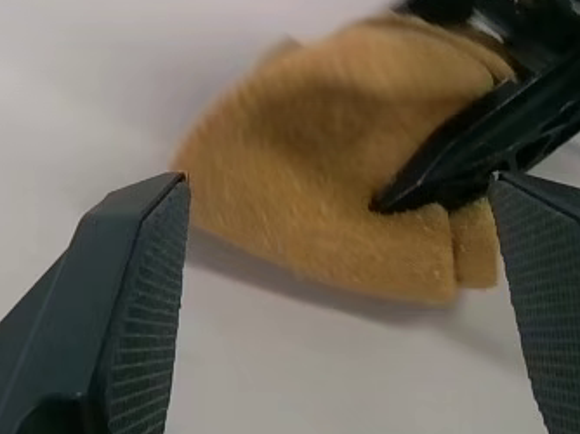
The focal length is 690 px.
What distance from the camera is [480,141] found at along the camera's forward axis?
176mm

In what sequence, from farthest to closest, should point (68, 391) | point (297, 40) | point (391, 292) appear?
1. point (297, 40)
2. point (391, 292)
3. point (68, 391)

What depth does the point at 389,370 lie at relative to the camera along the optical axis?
0.164m

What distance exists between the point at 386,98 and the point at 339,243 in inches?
1.54

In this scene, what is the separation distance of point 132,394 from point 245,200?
10.4 centimetres

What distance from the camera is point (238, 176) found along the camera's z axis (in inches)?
6.82

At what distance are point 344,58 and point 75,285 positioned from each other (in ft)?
0.388

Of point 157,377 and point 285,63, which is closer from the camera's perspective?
point 157,377

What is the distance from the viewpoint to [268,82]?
17.2 centimetres

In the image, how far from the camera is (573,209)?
8.3cm

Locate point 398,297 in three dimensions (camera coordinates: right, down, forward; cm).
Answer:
(2.6, 1.9, 17.1)

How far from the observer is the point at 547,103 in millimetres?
177

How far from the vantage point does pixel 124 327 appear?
0.226ft

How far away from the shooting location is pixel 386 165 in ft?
0.593

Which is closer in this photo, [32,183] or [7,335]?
[7,335]

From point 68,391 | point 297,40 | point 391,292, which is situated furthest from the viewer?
point 297,40

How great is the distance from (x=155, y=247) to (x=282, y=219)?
0.092 meters

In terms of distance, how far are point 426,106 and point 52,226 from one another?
0.330 ft

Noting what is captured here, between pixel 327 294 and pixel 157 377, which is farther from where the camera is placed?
pixel 327 294

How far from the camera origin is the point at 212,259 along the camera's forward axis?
175 mm

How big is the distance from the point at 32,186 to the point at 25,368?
0.128 m

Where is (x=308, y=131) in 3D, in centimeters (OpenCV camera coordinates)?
(0.5, -2.2, 17.5)

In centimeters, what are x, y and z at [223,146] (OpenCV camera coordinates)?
(-1.7, -1.8, 17.3)
